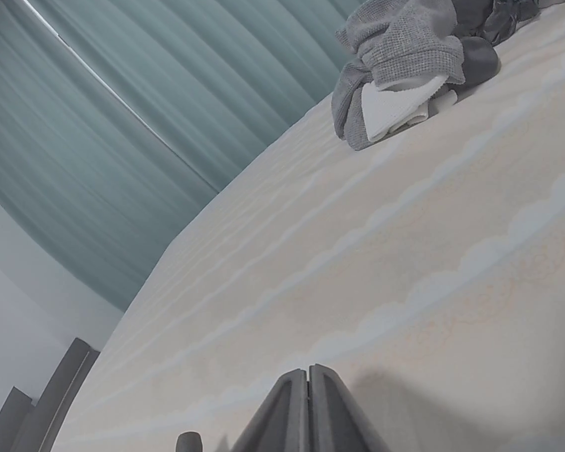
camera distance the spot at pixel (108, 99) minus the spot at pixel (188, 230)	0.6 ft
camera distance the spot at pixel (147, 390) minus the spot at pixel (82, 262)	-5.4 ft
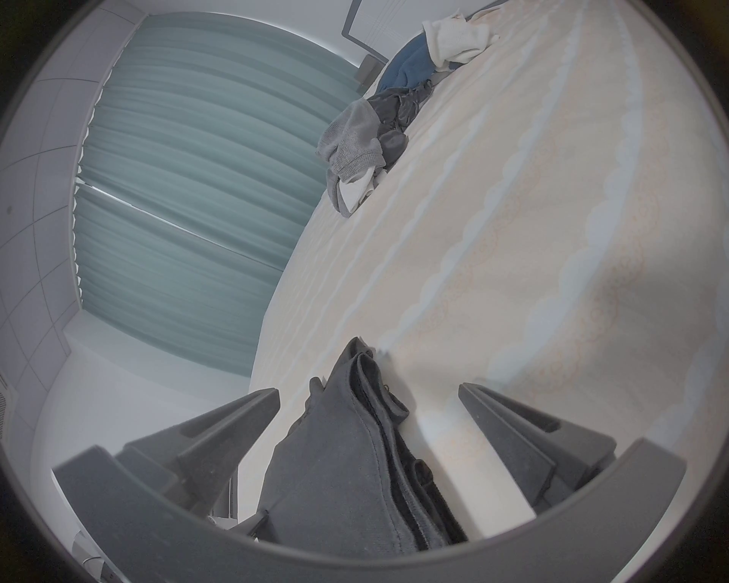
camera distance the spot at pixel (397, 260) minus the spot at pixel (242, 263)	-4.3 ft
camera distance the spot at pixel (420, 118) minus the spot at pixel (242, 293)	-4.4 ft
